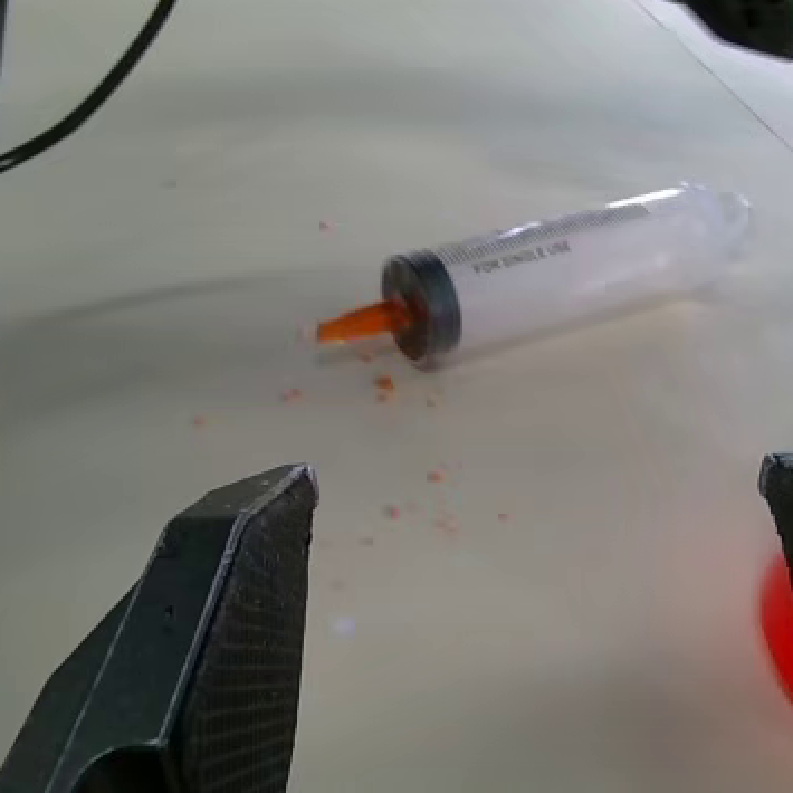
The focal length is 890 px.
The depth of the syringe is 312 millimetres.
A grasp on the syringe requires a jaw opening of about 39 millimetres.
